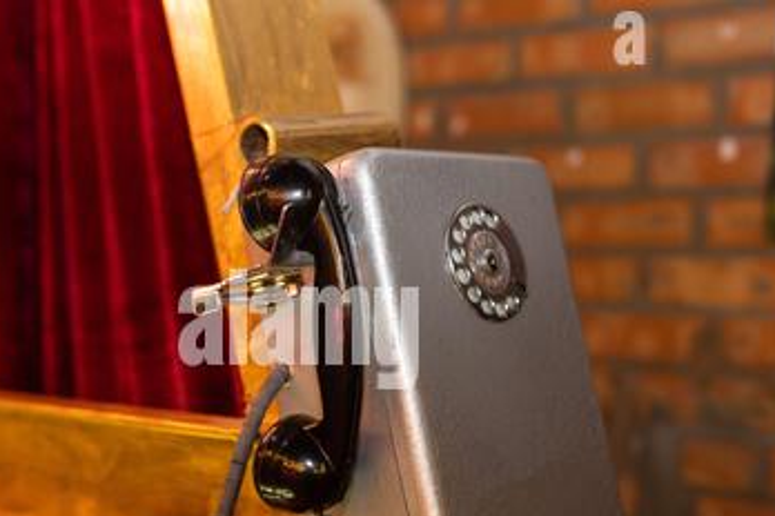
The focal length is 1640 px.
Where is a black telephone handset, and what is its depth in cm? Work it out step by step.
Position in the image: (312, 232)
Opposite edges: (299, 161), (317, 508)
Span in pixels = √((317 - 299)² + (508 - 161)²) = 347 px
Real span ≈ 25.3 cm
Depth = focal length × real span / span in pixels = 1640 × 25.3 / 347 = 119.6 cm
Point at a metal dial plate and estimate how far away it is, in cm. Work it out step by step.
Position in the image: (486, 263)
Opposite edges: (466, 205), (508, 319)
Span in pixels = √((508 - 466)² + (319 - 205)²) = 121 px
Real span ≈ 9.1 cm
Depth = focal length × real span / span in pixels = 1640 × 9.1 / 121 = 123.3 cm
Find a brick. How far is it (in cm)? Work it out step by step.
Position in the image: (644, 107)
Opposite edges: (575, 110), (713, 103)
Span in pixels = √((713 - 575)² + (110 - 103)²) = 138 px
Real span ≈ 19.8 cm
Depth = focal length × real span / span in pixels = 1640 × 19.8 / 138 = 235.3 cm
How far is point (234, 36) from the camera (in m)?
1.339
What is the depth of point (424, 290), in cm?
118.6
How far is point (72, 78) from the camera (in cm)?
157.2
